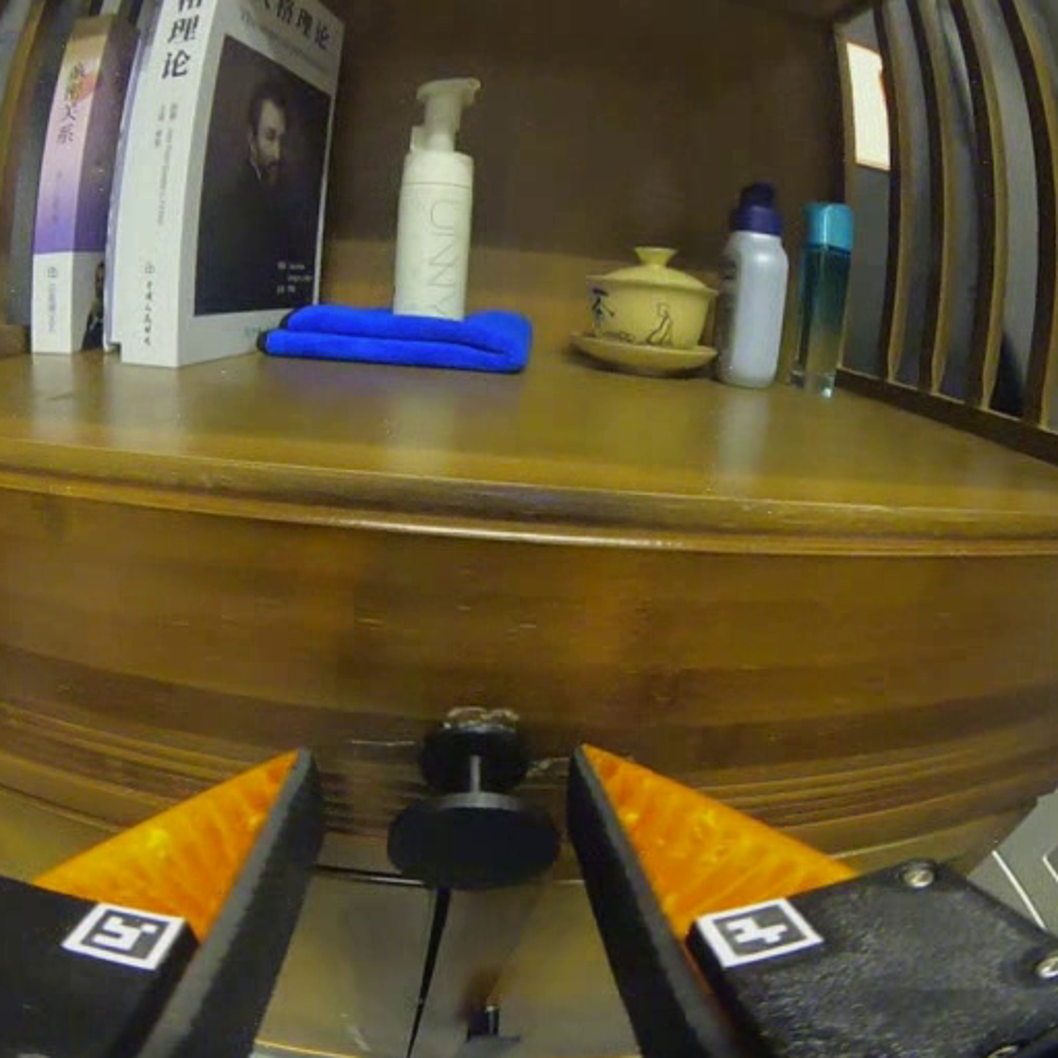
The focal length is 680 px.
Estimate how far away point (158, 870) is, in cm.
8.5
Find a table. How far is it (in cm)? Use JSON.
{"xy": [421, 452], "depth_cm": 17.3}
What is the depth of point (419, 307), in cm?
38.0
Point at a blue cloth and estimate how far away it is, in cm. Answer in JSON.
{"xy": [400, 338], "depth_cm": 34.0}
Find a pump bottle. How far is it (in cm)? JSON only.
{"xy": [433, 206], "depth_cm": 36.0}
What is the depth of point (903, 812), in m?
0.17
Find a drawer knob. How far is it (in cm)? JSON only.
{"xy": [473, 804], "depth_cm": 11.4}
